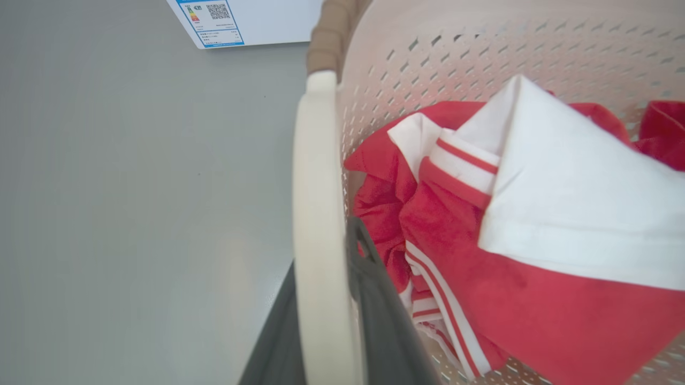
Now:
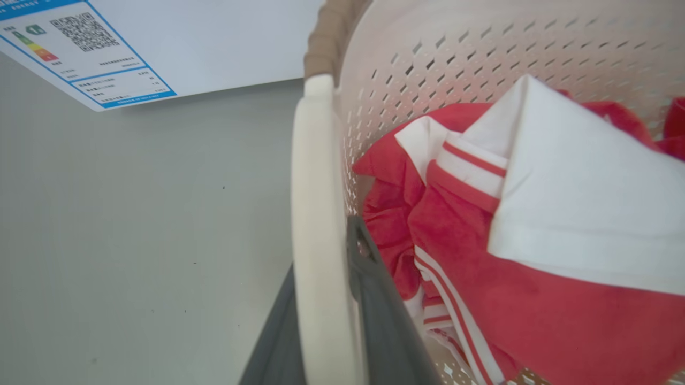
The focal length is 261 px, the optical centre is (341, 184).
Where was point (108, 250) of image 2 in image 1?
[201, 123]
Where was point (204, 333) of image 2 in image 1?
[254, 163]
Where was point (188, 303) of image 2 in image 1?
[246, 150]
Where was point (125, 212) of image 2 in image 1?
[210, 105]
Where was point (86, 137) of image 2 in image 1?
[184, 63]
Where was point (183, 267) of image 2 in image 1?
[244, 133]
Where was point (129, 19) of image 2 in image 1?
[240, 8]
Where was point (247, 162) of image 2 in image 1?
[277, 85]
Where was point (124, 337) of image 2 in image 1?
[212, 164]
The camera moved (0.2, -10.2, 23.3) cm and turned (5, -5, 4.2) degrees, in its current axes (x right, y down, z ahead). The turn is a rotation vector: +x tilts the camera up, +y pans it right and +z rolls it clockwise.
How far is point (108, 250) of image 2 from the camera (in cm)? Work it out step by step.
Same point in image 1: (201, 123)
Lens distortion: too large to triangulate
Depth ~ 21.3 cm
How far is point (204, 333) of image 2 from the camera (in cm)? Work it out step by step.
Same point in image 1: (254, 163)
Lens distortion: small
Without the rotation = (254, 163) rotated by (-5, 5, -4.2) degrees = (278, 191)
Parallax in y = 191 - 333 = -142 px
Pixels from centre = 191 - 184 = 7 px
Depth = (focal length * move down - pixels from centre * move ahead) / parallax = (261 * (-10.2) - 7 * 23.3) / (-142) = (-2662.2 - 163.1) / (-142) = -2825.3 / (-142) = 19.9 cm
